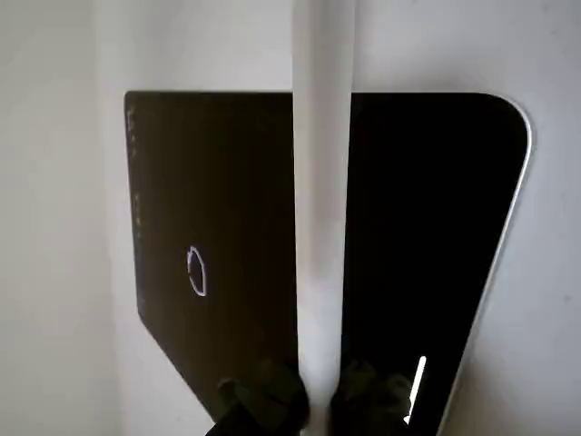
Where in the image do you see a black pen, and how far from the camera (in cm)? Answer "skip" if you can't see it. skip
distance from camera to the ipad at (427, 227) (cm)? Answer "skip" if you can't see it. Roughly 8.8 cm
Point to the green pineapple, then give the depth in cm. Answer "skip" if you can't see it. skip
how far is it pixel (277, 241) to the apple pencil at (322, 209)
I need it in cm. Answer "skip" if you can't see it. Roughly 5.7 cm
